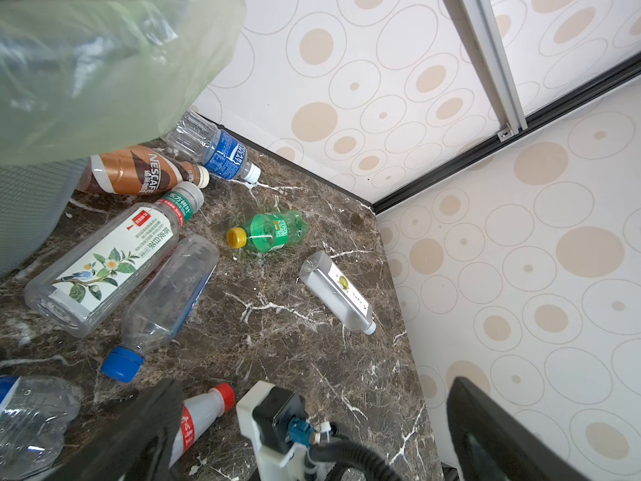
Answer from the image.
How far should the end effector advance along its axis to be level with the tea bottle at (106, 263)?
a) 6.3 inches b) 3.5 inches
a

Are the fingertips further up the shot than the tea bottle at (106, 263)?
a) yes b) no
b

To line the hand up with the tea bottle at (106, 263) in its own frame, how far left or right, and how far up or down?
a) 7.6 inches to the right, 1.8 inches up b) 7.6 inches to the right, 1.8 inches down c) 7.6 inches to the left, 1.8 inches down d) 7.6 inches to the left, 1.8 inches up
c

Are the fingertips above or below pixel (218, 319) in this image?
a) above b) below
b

